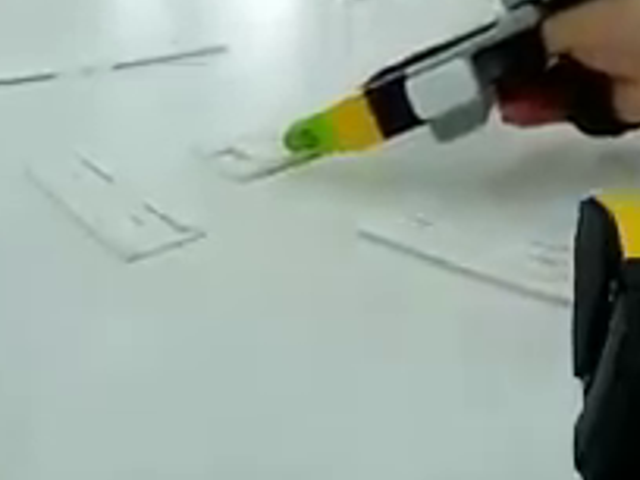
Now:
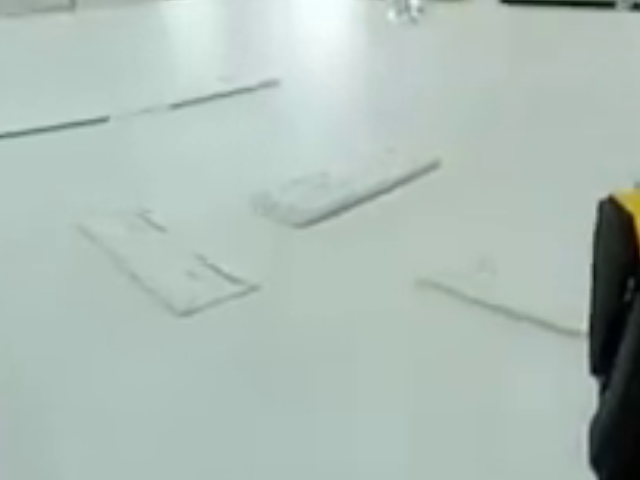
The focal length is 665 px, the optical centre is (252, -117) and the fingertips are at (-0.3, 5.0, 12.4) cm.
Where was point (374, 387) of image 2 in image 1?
[321, 333]
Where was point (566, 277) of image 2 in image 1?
[505, 231]
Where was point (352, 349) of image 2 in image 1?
[299, 297]
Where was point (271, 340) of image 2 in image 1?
[223, 289]
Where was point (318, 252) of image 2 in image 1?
[264, 204]
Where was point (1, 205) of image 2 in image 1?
out of view
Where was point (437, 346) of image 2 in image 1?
[382, 296]
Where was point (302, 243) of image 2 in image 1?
[249, 195]
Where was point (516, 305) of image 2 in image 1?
[458, 259]
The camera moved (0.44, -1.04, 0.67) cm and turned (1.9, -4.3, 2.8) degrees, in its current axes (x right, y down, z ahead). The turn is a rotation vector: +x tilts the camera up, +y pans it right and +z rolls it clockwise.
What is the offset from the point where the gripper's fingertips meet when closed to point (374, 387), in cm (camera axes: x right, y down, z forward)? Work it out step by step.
Match in image 1: (321, 333)
Lens distortion: too large to triangulate
Depth ≈ 16.4 cm
Right of the camera ≈ 3.9 cm
Down from the camera ≈ 16.0 cm
Offset = (right, down, depth) - fingertips = (3.9, 16.0, 16.4) - (-0.3, 5.0, 12.4) = (4.2, 11.0, 4.0) cm
Is that point where the fingertips would close? no
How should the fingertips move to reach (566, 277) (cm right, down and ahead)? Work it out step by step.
Match in image 1: (505, 231)
Lens distortion: too large to triangulate
Depth ≈ 21.0 cm
Right of the camera ≈ 12.6 cm
Down from the camera ≈ 15.8 cm
Offset = (right, down, depth) - fingertips = (12.6, 15.8, 21.0) - (-0.3, 5.0, 12.4) = (12.9, 10.8, 8.6) cm
Is that point where the fingertips would close? no
